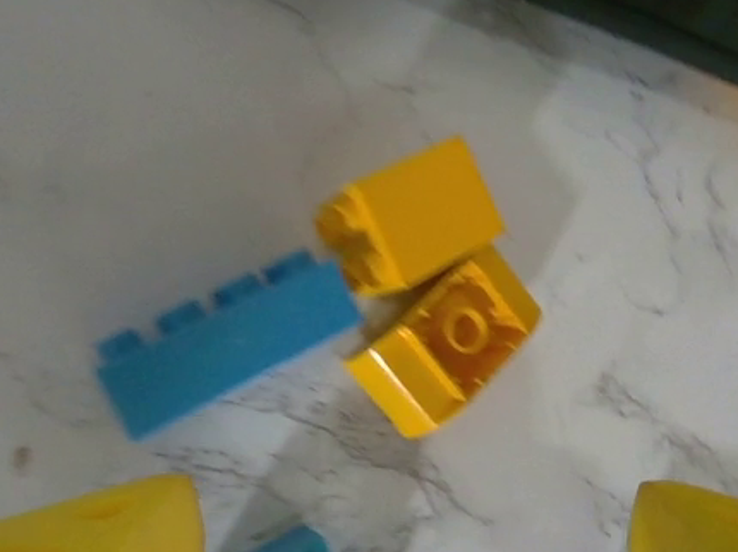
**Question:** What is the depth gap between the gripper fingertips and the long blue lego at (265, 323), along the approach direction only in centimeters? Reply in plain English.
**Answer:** The approach-axis offset between the TCP and the long blue lego at (265, 323) is 7 centimetres.

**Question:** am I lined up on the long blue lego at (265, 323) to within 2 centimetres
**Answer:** No.

